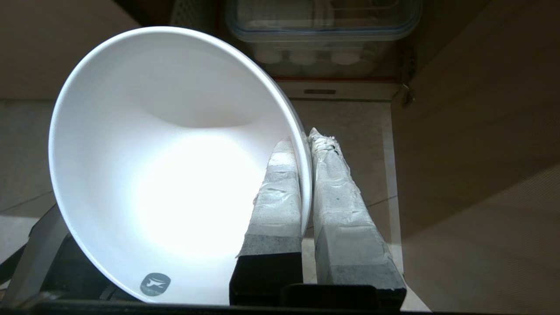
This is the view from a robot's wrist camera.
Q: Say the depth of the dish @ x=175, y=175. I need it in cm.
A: 15.8 centimetres
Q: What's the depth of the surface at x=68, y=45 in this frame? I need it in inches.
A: 15.6 inches
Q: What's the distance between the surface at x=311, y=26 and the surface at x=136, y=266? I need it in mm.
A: 418 millimetres
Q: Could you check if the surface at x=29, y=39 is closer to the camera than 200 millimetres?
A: no
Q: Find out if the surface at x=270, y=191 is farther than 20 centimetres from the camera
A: no
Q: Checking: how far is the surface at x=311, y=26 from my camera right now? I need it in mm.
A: 441 millimetres
